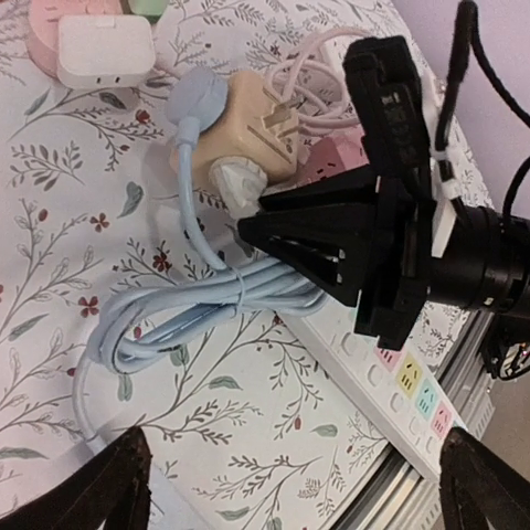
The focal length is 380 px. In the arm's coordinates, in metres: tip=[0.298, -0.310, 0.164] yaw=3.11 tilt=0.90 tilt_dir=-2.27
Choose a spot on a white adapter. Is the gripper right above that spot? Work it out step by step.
White adapter: pixel (105, 50)
Spot straight below the gripper: (137, 387)
Error right in the picture ≈ -0.061 m
Error up in the picture ≈ 0.201 m
Picture right, in the arm's axes = (cos(yaw), sin(yaw)) = (cos(3.11), sin(3.11)) = (-1.000, 0.032)
Picture up, in the arm's axes = (-sin(yaw), cos(yaw)) = (-0.032, -1.000)
Move = error right × picture right + error up × picture up = -0.061 × (-1.000, 0.032) + 0.201 × (-0.032, -1.000) = (0.055, -0.203) m
Goal = tip + move = (0.298, -0.310) + (0.055, -0.203) = (0.353, -0.513) m
Length of the move = √(0.055² + (-0.203)²) = 0.210 m
Lined up (within 0.02 m)? 0.210 ≥ 0.02, so no
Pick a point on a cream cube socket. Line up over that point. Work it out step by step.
Cream cube socket: pixel (255, 129)
Spot straight below the gripper: (137, 387)
Error right in the picture ≈ 0.025 m
Error up in the picture ≈ 0.141 m
Picture right, in the arm's axes = (cos(yaw), sin(yaw)) = (cos(3.11), sin(3.11)) = (-1.000, 0.032)
Picture up, in the arm's axes = (-sin(yaw), cos(yaw)) = (-0.032, -1.000)
Move = error right × picture right + error up × picture up = 0.025 × (-1.000, 0.032) + 0.141 × (-0.032, -1.000) = (-0.030, -0.140) m
Goal = tip + move = (0.298, -0.310) + (-0.030, -0.140) = (0.268, -0.450) m
Length of the move = √((-0.030)² + (-0.140)²) = 0.143 m
Lined up already (within 0.02 m)? 0.143 ≥ 0.02, so no
